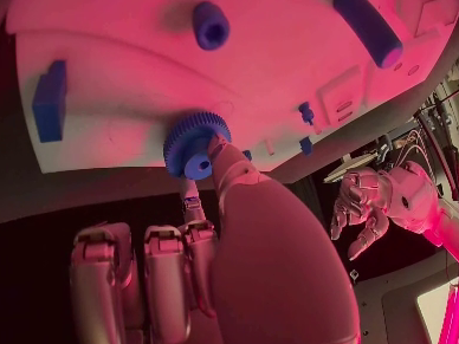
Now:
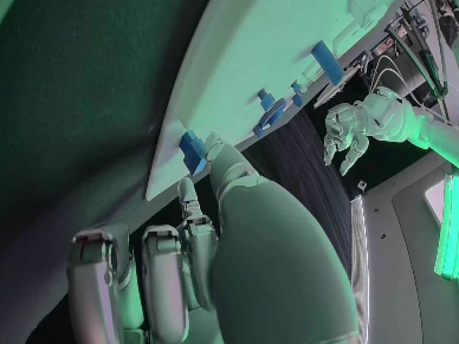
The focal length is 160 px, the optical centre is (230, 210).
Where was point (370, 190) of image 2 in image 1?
[361, 282]
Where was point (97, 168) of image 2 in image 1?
moved
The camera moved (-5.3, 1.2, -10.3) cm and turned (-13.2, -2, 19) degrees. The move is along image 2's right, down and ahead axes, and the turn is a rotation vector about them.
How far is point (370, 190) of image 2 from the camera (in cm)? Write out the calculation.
In image 1: (361, 282)
Lens distortion: too large to triangulate
Depth ≈ 246.8 cm
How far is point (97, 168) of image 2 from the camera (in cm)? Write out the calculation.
In image 1: it moved, so can't triangulate
Depth ≈ 7.8 cm
